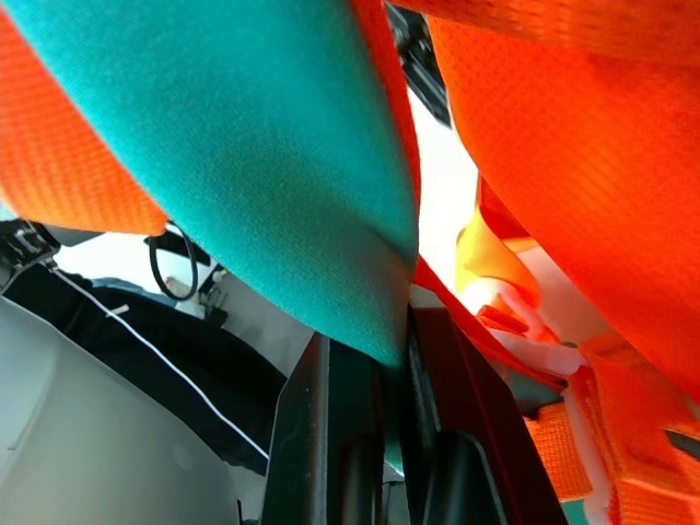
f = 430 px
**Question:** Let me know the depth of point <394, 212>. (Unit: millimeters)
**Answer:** 69 mm

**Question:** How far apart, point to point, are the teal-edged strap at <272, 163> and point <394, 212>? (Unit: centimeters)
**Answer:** 2.1 cm

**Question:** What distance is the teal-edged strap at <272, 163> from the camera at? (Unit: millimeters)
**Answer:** 59 mm

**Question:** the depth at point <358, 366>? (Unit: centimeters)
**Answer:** 6.4 cm

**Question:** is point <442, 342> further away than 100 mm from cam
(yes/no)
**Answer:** No

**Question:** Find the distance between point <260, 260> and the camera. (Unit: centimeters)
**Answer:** 6.0 cm

